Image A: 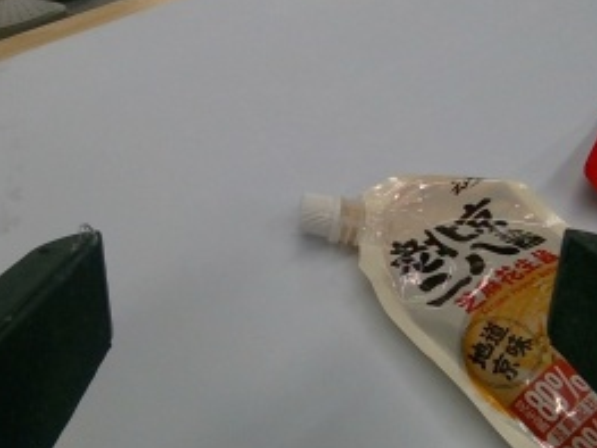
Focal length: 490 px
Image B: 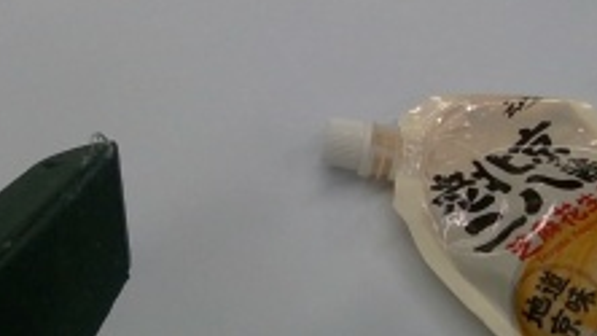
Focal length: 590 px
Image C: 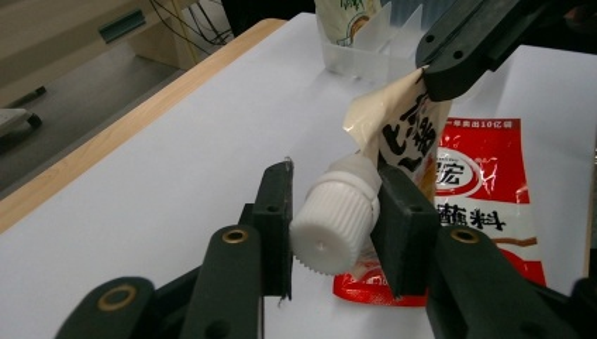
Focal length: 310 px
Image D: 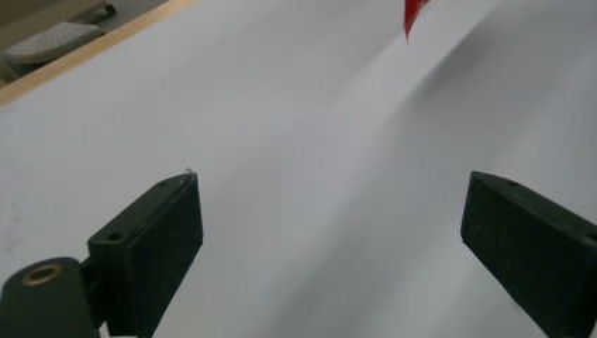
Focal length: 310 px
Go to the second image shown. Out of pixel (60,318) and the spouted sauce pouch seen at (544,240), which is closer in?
Pixel (60,318).
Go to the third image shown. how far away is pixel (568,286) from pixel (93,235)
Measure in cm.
About 42.7 cm.
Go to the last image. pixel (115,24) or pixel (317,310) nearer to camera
Pixel (317,310).
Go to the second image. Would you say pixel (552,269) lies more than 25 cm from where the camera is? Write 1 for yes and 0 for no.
0
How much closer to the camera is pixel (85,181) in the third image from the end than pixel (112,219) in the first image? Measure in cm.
14.9 cm.
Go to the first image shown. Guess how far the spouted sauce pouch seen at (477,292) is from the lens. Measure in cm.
About 18.2 cm.
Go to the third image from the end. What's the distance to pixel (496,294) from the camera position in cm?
About 17.1 cm.
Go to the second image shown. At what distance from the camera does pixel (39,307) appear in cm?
About 7.4 cm.
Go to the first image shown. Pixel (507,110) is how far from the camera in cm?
About 27.8 cm.
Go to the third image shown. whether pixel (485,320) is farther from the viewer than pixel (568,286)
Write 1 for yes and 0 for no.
0
